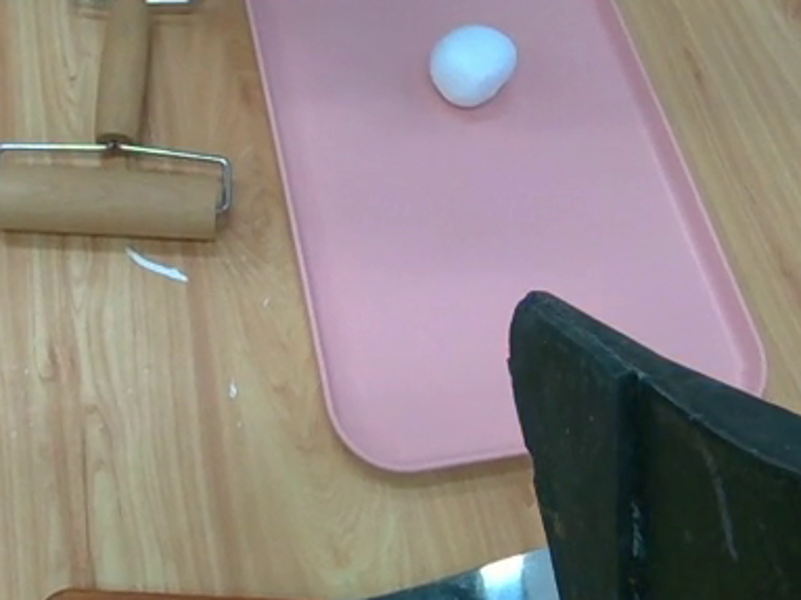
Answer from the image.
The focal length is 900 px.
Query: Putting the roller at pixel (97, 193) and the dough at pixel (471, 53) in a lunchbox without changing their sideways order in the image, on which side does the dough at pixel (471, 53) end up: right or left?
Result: Right.
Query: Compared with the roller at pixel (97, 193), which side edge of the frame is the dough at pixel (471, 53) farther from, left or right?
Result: Left.
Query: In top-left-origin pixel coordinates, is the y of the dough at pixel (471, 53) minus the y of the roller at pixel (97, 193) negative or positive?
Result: Negative.
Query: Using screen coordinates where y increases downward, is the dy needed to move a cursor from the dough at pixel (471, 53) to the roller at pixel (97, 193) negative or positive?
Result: Positive.
